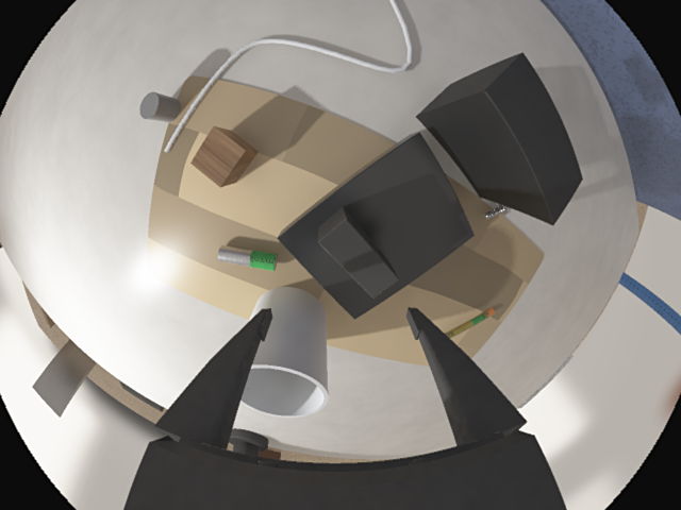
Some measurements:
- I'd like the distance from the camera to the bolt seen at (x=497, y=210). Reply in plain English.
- Relative to the camera, the bolt seen at (x=497, y=210) sits at a depth of 174 mm.
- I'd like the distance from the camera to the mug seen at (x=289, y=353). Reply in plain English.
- Relative to the camera, the mug seen at (x=289, y=353) sits at a depth of 132 mm.
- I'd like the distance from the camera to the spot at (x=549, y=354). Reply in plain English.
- Relative to the camera, the spot at (x=549, y=354) sits at a depth of 321 mm.
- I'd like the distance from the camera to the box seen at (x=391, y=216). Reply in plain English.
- Relative to the camera, the box seen at (x=391, y=216) sits at a depth of 160 mm.
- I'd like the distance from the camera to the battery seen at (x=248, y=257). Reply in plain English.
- Relative to the camera, the battery seen at (x=248, y=257) sits at a depth of 174 mm.
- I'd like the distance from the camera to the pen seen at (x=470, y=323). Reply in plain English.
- Relative to the camera, the pen seen at (x=470, y=323) sits at a depth of 230 mm.
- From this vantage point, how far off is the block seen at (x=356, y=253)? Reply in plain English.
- From the look of it, the block seen at (x=356, y=253) is 135 mm from the camera.
